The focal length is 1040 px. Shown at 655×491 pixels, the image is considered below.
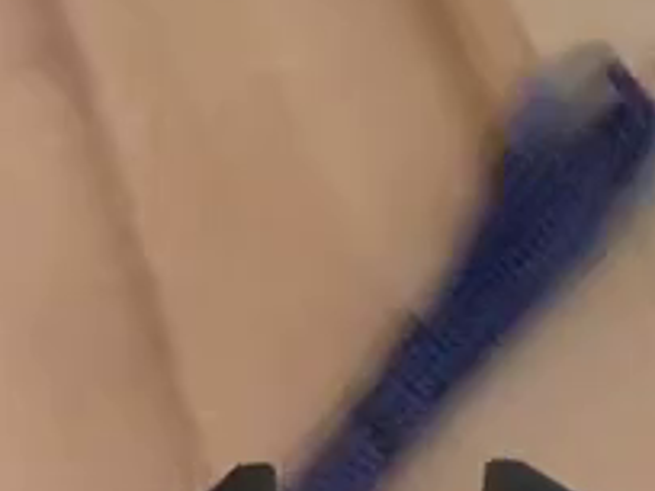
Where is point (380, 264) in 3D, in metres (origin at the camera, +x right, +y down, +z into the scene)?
(0.010, 0.004, 0.209)

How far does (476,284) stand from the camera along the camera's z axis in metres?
0.20

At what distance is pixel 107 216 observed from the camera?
216mm

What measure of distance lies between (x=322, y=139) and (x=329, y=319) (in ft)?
0.13

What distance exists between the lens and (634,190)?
8.37 inches

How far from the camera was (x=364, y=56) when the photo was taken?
0.754 feet

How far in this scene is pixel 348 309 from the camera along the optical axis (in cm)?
20.5

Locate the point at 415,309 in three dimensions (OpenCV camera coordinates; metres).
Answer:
(0.017, 0.013, 0.204)

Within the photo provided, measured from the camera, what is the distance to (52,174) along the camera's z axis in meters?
0.22

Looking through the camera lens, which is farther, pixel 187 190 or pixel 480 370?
pixel 187 190

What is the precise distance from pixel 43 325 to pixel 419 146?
85mm

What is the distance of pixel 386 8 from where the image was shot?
0.23m

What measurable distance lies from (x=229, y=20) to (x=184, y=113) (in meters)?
0.03

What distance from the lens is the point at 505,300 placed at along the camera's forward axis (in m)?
0.20

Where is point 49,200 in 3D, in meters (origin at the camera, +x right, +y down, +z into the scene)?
(-0.059, -0.009, 0.219)

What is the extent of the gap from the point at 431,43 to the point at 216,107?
49 millimetres

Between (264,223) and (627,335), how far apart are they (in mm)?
75

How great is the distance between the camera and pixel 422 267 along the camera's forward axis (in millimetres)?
208
